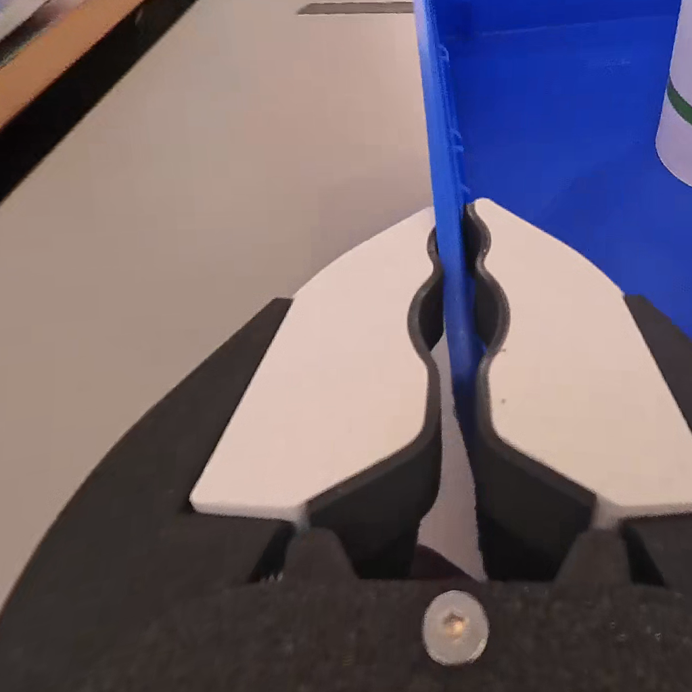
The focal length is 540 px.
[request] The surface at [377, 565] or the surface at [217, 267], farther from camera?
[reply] The surface at [217, 267]
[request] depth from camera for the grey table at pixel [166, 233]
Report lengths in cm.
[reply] 36.3 centimetres
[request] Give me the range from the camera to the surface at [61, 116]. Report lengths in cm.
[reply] 50.8 centimetres
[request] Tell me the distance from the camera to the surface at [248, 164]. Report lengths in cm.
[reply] 38.6 centimetres
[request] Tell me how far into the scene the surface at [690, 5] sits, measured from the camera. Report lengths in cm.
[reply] 15.8 centimetres
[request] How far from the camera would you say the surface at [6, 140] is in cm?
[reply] 48.4 centimetres
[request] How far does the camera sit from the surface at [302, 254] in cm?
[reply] 32.7 centimetres
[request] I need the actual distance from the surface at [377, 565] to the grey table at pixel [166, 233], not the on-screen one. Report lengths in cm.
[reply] 24.3 centimetres
